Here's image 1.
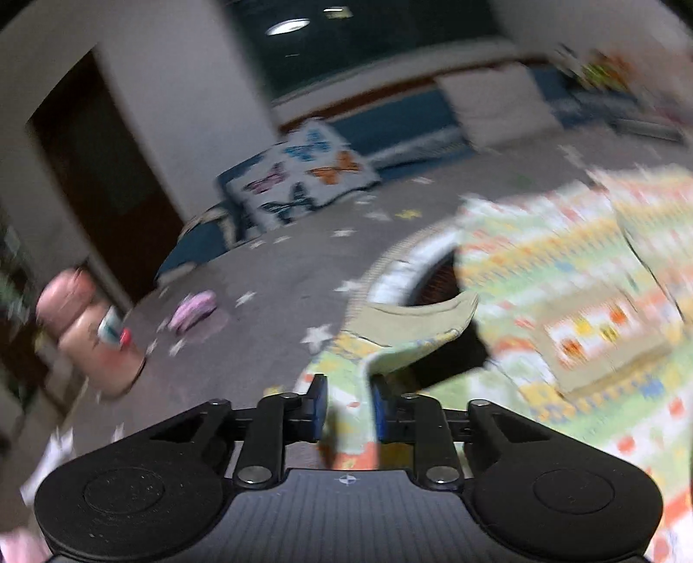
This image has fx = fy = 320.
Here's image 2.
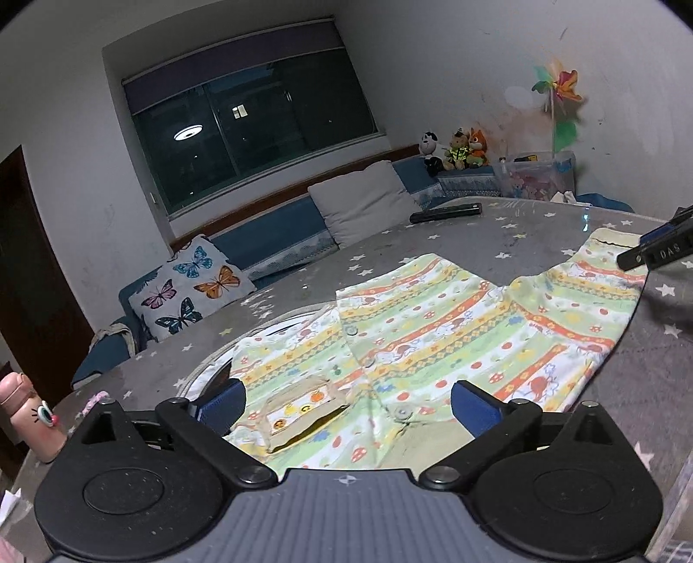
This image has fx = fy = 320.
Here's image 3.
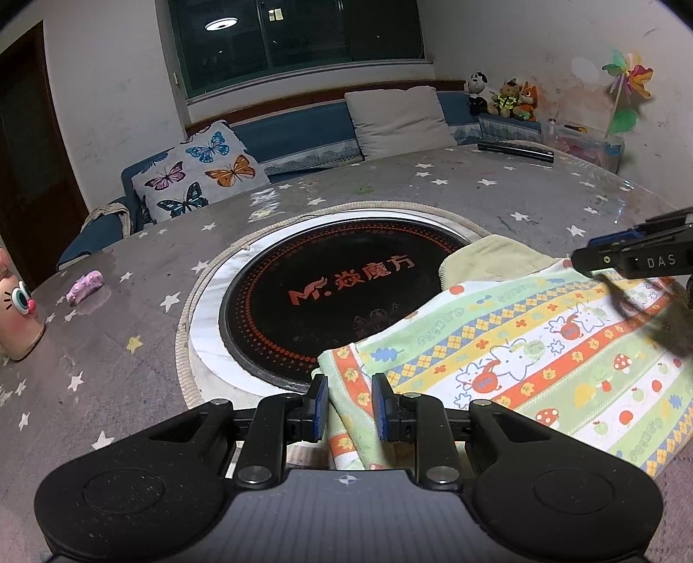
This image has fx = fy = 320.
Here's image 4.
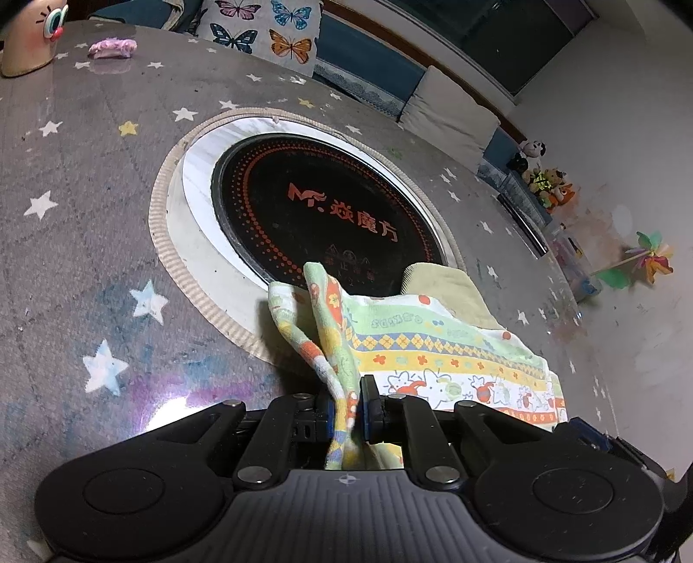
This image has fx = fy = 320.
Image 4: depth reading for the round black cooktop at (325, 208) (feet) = 0.9
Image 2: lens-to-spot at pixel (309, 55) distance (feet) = 7.8
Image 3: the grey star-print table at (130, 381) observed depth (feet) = 0.7
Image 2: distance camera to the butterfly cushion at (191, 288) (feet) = 5.2
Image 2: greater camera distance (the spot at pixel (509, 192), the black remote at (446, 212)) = spot at pixel (509, 192)
